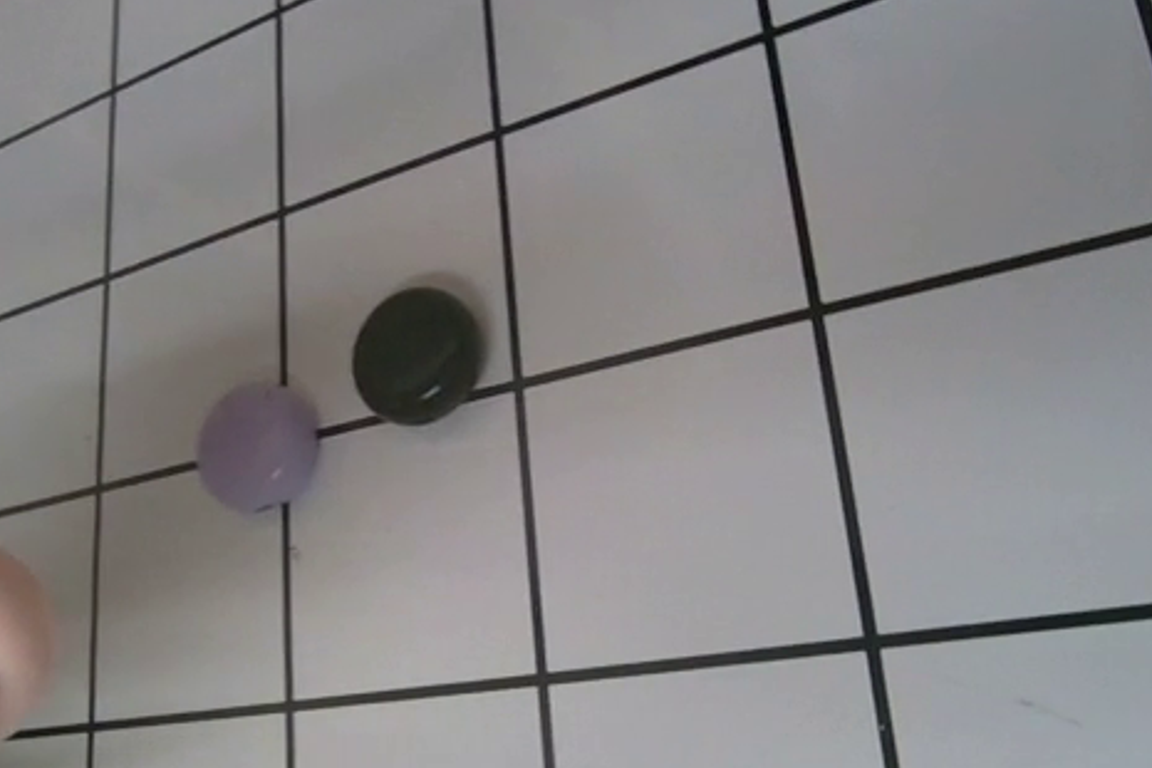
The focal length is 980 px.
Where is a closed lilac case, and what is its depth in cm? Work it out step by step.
Position in the image: (261, 449)
Edges: (257, 382), (257, 511)
Apparent size = 511 - 382 = 129 px
Real size ≈ 4.8 cm
Distance = focal length × real size / apparent size = 980 × 4.8 / 129 = 36.5 cm
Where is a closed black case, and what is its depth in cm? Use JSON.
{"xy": [417, 353], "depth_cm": 33.5}
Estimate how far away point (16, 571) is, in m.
0.190
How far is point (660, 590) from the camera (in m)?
0.300
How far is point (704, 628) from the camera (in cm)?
29.1
